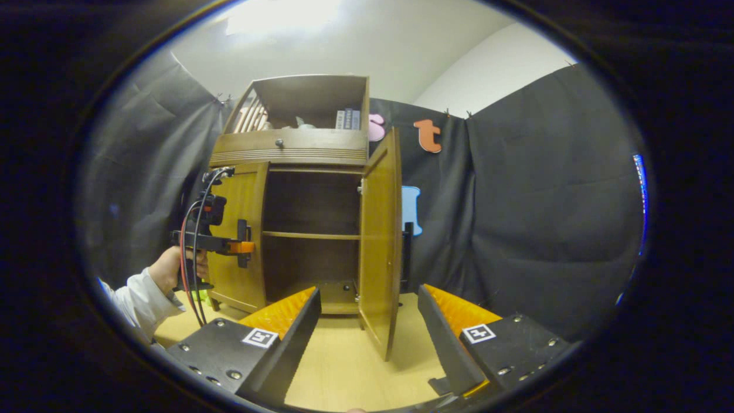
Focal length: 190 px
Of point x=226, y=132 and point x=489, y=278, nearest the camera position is point x=226, y=132.
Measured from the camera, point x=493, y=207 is 93.6 cm away.
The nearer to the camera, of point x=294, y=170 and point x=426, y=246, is point x=294, y=170.
